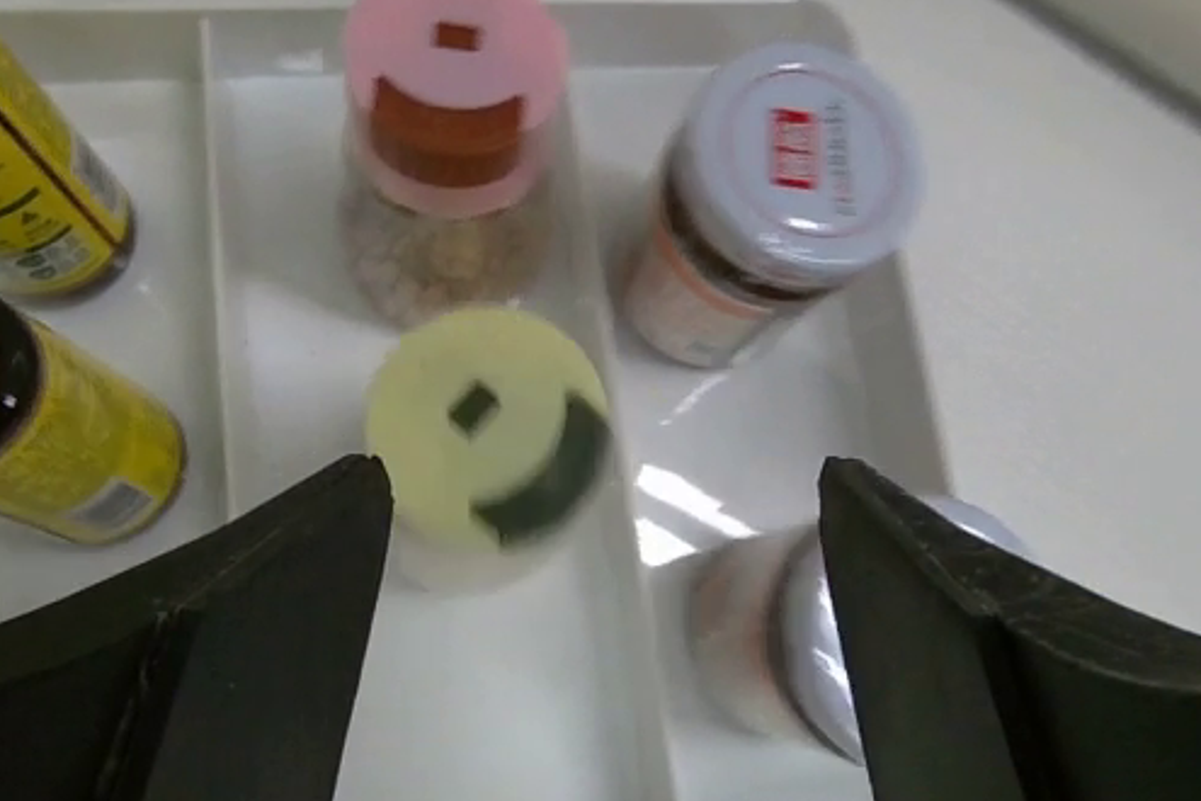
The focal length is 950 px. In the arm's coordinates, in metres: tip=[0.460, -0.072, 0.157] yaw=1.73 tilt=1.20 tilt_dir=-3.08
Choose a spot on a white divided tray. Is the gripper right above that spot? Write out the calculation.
White divided tray: pixel (544, 790)
Spot straight below the gripper: (568, 508)
Gap right in the image ≈ 0.012 m (measured parallel to the ground, though from here the point appears left of the landing spot)
Gap up in the image ≈ -0.062 m
Image right, in the arm's axes = (cos(yaw), sin(yaw)) = (cos(1.73), sin(1.73)) = (-0.159, 0.987)
Image up, in the arm's axes = (-sin(yaw), cos(yaw)) = (-0.987, -0.159)
Move = gap right × image right + gap up × image up = 0.012 × (-0.159, 0.987) + (-0.062) × (-0.987, -0.159) = (0.059, 0.022) m
New position = tip + move = (0.460, -0.072) + (0.059, 0.022) = (0.519, -0.050) m
Distance to move = √(0.059² + 0.022²) = 0.063 m
Lined up (within 0.02 m)? 0.063 ≥ 0.02, so no
